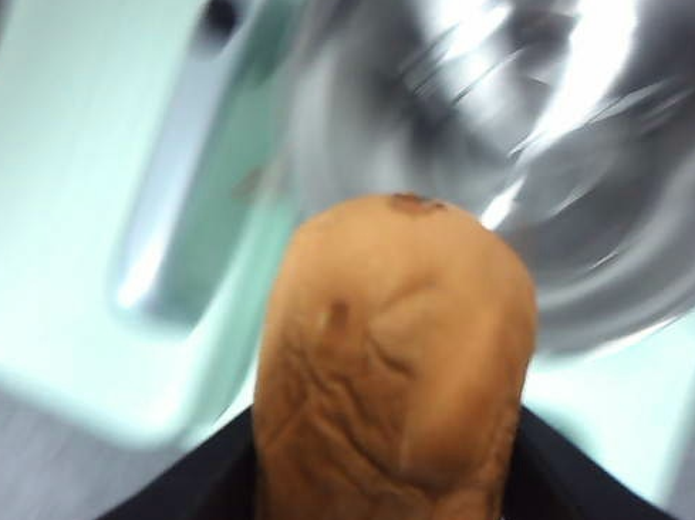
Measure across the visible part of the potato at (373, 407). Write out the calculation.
Actual size ≈ 4.0 cm
Edge pixels: (254, 392), (516, 425)
Apparent size = √((516 − 254)² + (425 − 392)²) = 264 px
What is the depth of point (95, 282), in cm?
27.6
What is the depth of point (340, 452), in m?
0.087
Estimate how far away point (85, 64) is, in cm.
28.0
